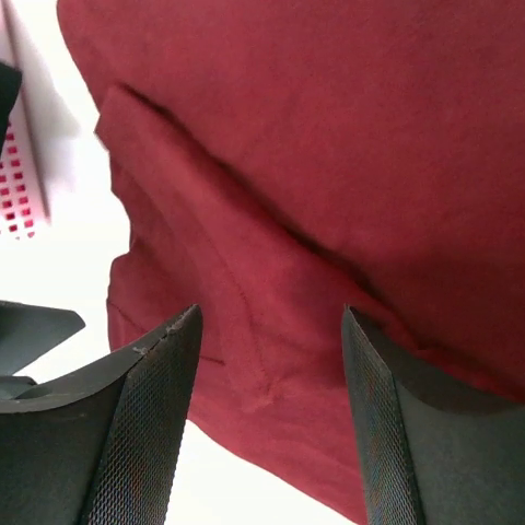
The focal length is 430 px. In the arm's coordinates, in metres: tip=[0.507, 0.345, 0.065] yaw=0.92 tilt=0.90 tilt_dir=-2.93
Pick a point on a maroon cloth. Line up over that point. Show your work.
Maroon cloth: at (412, 161)
Where the gripper would land: (314, 295)
Offset right in the picture ~ 0.029 m
Offset up in the picture ~ 0.051 m
Picture right, in the arm's axes = (cos(yaw), sin(yaw)) = (cos(0.92), sin(0.92)) = (0.606, 0.796)
Picture up, in the arm's axes = (-sin(yaw), cos(yaw)) = (-0.796, 0.606)
Move = offset right * picture right + offset up * picture up = 0.029 * (0.606, 0.796) + 0.051 * (-0.796, 0.606) = (-0.023, 0.054) m
Goal = tip + move = (0.507, 0.345) + (-0.023, 0.054) = (0.484, 0.399) m
Distance to move = sqrt((-0.023)**2 + 0.054**2) = 0.059 m
Lined up before moving (within 0.02 m)? 0.059 >= 0.02, so no
